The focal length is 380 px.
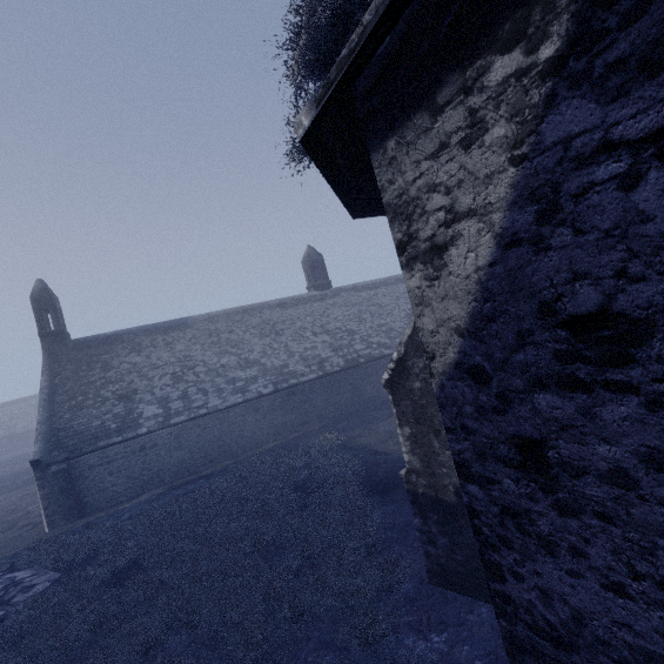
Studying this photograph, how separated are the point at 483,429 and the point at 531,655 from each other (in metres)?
2.01

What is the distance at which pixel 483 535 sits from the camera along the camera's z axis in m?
3.41

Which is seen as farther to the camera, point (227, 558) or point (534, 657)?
point (227, 558)

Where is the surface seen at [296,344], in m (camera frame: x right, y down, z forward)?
(-2.43, 0.90, 25.82)

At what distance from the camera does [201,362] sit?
23.4 metres

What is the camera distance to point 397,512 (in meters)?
10.3

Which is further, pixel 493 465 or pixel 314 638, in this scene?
pixel 314 638

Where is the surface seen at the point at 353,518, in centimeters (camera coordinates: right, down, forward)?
(57, 505, 1017)

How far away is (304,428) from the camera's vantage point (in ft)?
75.4

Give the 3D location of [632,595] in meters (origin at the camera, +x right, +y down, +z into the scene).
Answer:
(1.89, 1.65, 2.37)

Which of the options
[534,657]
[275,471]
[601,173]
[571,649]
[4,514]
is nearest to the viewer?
[601,173]

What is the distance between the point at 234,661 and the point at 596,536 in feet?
21.0

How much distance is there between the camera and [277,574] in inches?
329

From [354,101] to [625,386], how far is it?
341 centimetres

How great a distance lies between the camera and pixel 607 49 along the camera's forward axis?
1862mm

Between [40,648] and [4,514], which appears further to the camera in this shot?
[4,514]

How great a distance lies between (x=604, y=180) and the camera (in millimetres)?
1996

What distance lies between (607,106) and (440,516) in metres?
6.73

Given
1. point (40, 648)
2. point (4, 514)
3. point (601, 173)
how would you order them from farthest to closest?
point (4, 514) > point (40, 648) > point (601, 173)

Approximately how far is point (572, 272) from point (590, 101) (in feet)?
2.93

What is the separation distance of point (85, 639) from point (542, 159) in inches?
469

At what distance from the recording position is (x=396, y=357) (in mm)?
6895

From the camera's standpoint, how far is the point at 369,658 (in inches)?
238
